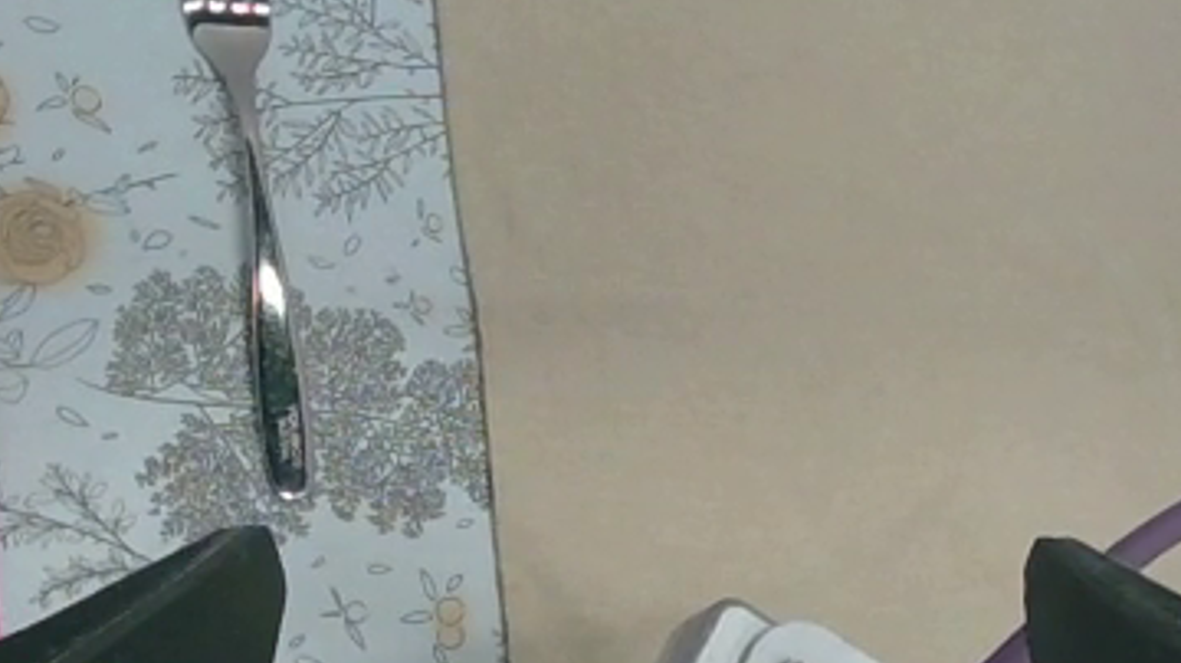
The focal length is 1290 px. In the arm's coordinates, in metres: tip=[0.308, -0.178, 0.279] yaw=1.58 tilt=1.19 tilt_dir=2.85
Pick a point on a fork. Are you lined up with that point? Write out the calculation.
Fork: at (244, 152)
Where the gripper would land if lowered straight down: (101, 631)
Error right in the picture ~ 0.026 m
Error up in the picture ~ 0.143 m
Picture right, in the arm's axes = (cos(yaw), sin(yaw)) = (cos(1.58), sin(1.58)) = (-0.009, 1.000)
Picture up, in the arm's axes = (-sin(yaw), cos(yaw)) = (-1.000, -0.009)
Move = error right * picture right + error up * picture up = 0.026 * (-0.009, 1.000) + 0.143 * (-1.000, -0.009) = (-0.143, 0.025) m
Goal = tip + move = (0.308, -0.178) + (-0.143, 0.025) = (0.165, -0.153) m
Distance to move = sqrt((-0.143)**2 + 0.025**2) = 0.145 m
Lined up (within 0.02 m)? 0.145 >= 0.02, so no
